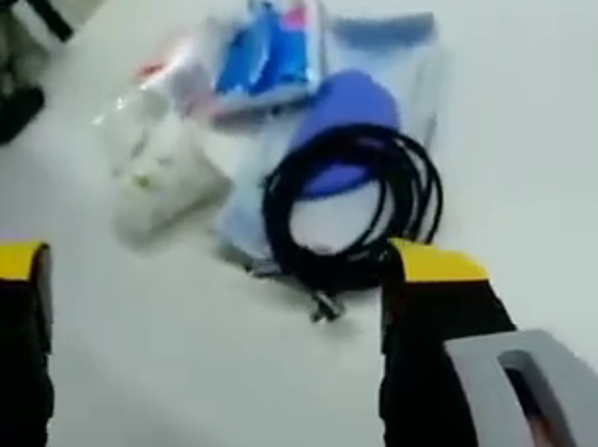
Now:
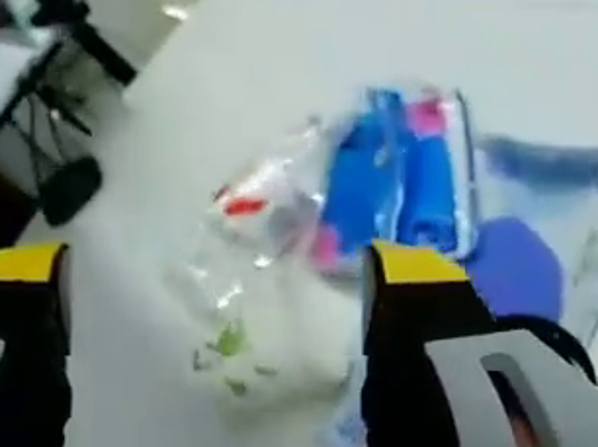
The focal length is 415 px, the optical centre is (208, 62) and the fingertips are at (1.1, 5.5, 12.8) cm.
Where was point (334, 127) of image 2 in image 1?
[224, 24]
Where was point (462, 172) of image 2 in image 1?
[314, 44]
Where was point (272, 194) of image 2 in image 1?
[173, 60]
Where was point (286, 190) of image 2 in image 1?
[185, 58]
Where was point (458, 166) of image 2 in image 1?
[311, 41]
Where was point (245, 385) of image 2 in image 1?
[148, 179]
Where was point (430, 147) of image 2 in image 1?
[292, 32]
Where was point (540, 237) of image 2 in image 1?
[376, 80]
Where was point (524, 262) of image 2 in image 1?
[364, 97]
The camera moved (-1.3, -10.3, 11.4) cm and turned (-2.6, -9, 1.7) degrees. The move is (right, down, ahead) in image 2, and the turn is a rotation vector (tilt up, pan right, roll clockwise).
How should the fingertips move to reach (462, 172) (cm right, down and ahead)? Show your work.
Match in image 1: (314, 44)
Lens distortion: too large to triangulate
Depth: about 21.7 cm
Right of the camera: about 15.9 cm
Down from the camera: about 6.9 cm
Offset = (right, down, depth) - fingertips = (15.9, 6.9, 21.7) - (1.1, 5.5, 12.8) = (14.8, 1.4, 8.9) cm
Would the fingertips close on that exact spot? no
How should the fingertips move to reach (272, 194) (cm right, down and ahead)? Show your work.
Match in image 1: (173, 60)
Lens distortion: small
Without the rotation = (173, 60) rotated by (2.6, 9, -1.7) degrees = (238, 41)
Parallax in y = 41 - 194 = -153 px
Pixels from centre = 41 - 62 = -21 px
Depth = (focal length * move down - pixels from centre * move ahead) / parallax = (415 * (-10.3) - (-21) * 11.4) / (-153) = (-4274.5 - (-239.4)) / (-153) = -4035.1 / (-153) = 26.4 cm
Right of the camera: about 4.3 cm
Down from the camera: about 8.8 cm
Offset = (right, down, depth) - fingertips = (4.3, 8.8, 26.4) - (1.1, 5.5, 12.8) = (3.2, 3.3, 13.6) cm
Would the fingertips close on that exact spot? no
